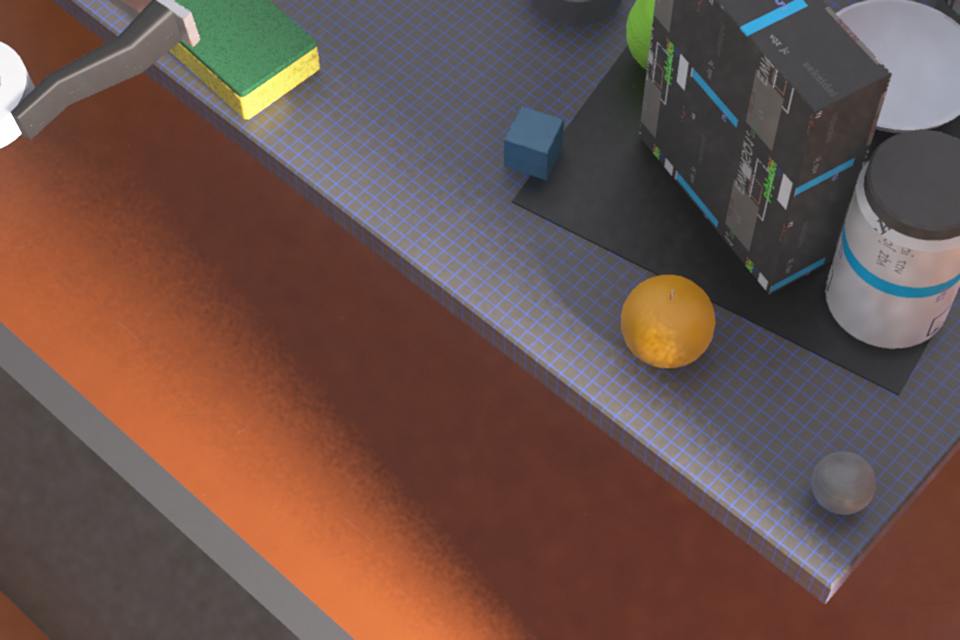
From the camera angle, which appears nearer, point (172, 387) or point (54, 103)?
point (54, 103)

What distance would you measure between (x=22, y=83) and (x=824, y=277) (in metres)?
0.60

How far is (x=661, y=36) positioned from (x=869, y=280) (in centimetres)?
21.8

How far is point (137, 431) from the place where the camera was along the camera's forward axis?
6.603 ft

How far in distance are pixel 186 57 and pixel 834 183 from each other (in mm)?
502

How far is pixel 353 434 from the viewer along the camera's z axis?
200.9 cm

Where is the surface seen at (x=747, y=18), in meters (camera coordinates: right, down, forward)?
(0.167, -0.188, 1.084)

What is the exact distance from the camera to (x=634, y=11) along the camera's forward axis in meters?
1.29

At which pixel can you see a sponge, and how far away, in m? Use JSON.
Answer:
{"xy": [247, 52], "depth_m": 1.300}

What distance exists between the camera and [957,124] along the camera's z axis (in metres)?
1.30

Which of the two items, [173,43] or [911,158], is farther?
[911,158]

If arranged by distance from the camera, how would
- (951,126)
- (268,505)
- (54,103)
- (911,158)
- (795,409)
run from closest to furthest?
(54,103) < (911,158) < (795,409) < (951,126) < (268,505)

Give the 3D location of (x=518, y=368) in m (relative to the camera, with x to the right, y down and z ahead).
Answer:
(0.045, 0.057, 2.053)

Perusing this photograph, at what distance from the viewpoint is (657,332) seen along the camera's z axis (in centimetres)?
115.0

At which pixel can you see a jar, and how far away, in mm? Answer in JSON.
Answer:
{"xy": [900, 242], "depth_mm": 1092}

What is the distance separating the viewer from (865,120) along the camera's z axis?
109.1 centimetres

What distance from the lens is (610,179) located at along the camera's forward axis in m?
1.27

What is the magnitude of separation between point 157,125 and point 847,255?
1.30 m

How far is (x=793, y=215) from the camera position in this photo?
1.14 meters
